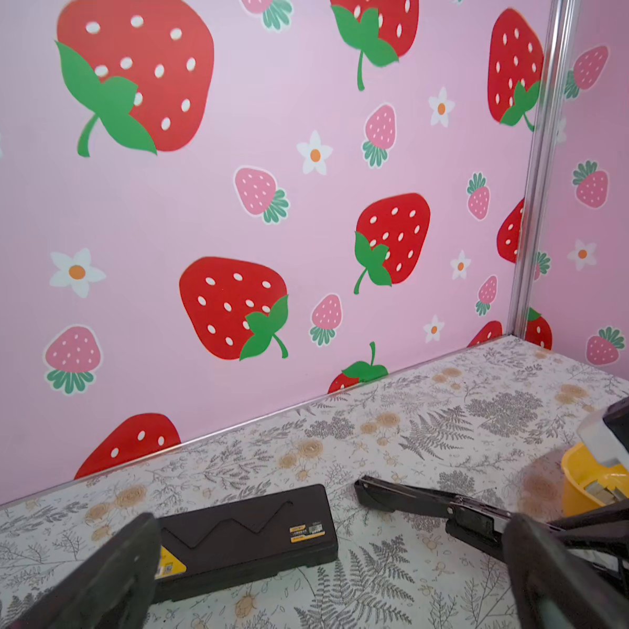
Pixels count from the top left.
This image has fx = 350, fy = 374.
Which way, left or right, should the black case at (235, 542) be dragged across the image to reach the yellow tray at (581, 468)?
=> right
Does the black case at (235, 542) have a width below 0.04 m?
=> No
